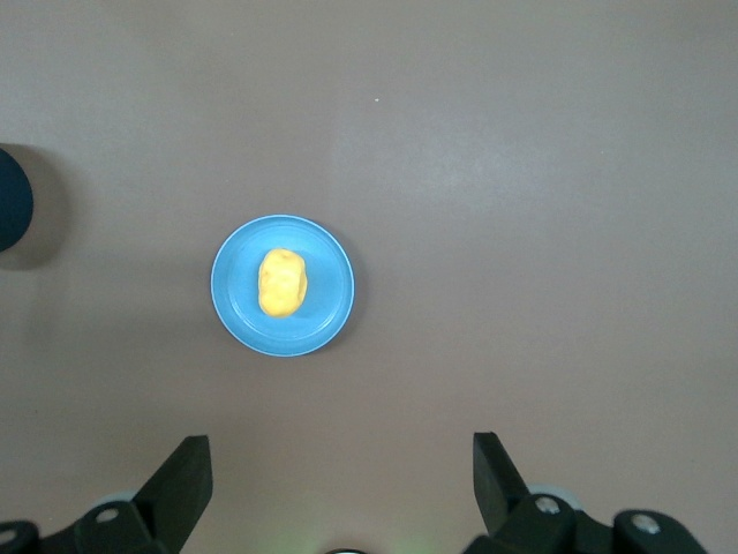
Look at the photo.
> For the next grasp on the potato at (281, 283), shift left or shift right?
For alignment with the potato at (281, 283), the direction of travel is left.
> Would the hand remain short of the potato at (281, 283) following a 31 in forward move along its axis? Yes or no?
No.
